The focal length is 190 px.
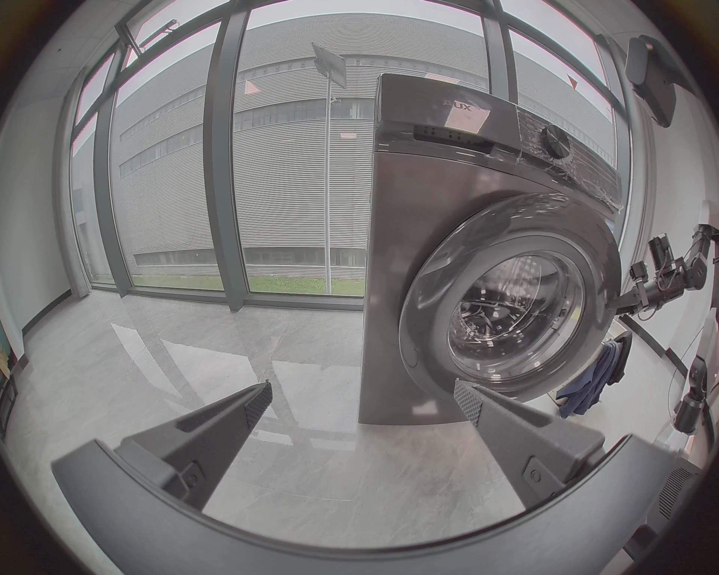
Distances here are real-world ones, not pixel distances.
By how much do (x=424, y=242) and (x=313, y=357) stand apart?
716 mm

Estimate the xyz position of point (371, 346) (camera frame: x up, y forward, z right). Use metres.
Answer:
(-0.117, 0.380, 0.024)

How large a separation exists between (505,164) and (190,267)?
1.645m

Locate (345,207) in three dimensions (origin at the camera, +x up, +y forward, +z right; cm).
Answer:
(40.8, 96.2, -7.2)

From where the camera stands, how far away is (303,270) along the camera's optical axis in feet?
3.692

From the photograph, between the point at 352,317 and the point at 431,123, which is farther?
the point at 352,317

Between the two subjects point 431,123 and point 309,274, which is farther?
point 309,274

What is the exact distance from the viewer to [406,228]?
0.900ft

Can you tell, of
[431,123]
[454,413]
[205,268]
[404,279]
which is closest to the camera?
[431,123]

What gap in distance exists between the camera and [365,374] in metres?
0.423

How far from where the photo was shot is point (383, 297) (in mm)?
329

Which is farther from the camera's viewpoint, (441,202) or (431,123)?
(441,202)

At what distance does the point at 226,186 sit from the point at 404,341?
45.22 inches

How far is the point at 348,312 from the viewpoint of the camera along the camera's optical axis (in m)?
1.149

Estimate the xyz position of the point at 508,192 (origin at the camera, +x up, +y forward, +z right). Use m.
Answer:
(0.144, 0.233, 0.228)

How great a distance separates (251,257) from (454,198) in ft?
3.814

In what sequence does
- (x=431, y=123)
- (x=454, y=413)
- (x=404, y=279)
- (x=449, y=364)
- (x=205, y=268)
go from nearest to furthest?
(x=431, y=123), (x=404, y=279), (x=449, y=364), (x=454, y=413), (x=205, y=268)

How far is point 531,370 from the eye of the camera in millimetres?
383

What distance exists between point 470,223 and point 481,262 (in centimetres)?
6.4

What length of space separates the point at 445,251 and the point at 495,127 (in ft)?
0.647

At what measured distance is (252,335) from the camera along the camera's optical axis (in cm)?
91.6

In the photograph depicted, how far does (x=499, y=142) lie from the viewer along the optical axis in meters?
0.193

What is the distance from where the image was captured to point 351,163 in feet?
2.821
